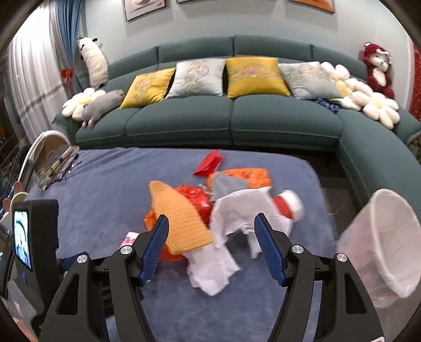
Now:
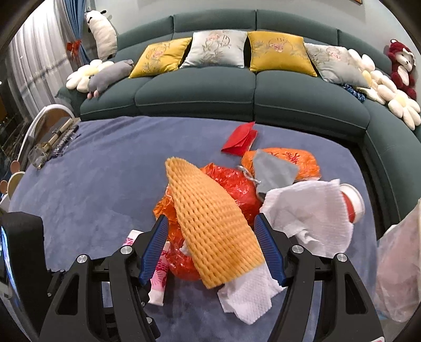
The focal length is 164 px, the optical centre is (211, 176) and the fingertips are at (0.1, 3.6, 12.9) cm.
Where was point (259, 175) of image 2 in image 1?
[215, 189]
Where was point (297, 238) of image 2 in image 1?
[241, 231]
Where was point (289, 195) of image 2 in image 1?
[231, 200]
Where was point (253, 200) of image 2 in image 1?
[208, 206]
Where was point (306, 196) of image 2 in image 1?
[243, 200]
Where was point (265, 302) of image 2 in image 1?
[223, 280]
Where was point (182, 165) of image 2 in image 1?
[160, 185]
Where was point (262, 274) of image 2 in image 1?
[219, 259]
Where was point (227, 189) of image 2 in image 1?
[191, 201]
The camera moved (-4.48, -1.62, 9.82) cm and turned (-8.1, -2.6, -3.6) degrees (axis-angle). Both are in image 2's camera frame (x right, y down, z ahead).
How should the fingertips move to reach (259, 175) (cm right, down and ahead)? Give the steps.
In image 1: (215, 189)
Lens distortion: small
With the camera's turn undone = (215, 189) rotated by (8.1, 2.6, 3.6) degrees = (222, 166)
Parallax in x = 222 - 259 = -37 px
Pixels from centre = 222 - 211 = 11 px
Depth = (focal length · move right - pixels from centre · move ahead) / parallax = (164 · (-4.48) - 11 · 9.82) / (-37) = (-734.72 - 108.02) / (-37) = -842.74 / (-37) = 22.8 cm
Right of the camera = (x - centre x) · depth / focal length = (259 - 211) · 22.8 / 164 = 6.7 cm
Down from the camera = (y - centre y) · depth / focal length = (175 - 176) · 22.8 / 164 = -0.1 cm
Offset = (right, down, depth) - fingertips = (6.7, -0.1, 22.8) - (0.1, 3.6, 12.9) = (6.6, -3.7, 9.9) cm
Is that point where the fingertips would close? no
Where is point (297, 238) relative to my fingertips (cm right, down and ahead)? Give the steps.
In image 1: (241, 231)
Lens distortion: too large to triangulate
Depth by eye ≈ 16.2 cm
Right of the camera ≈ 10.0 cm
Down from the camera ≈ 7.2 cm
Offset = (right, down, depth) - fingertips = (10.0, 7.2, 16.2) - (0.1, 3.6, 12.9) = (9.9, 3.6, 3.3) cm
Is that point where the fingertips would close? no
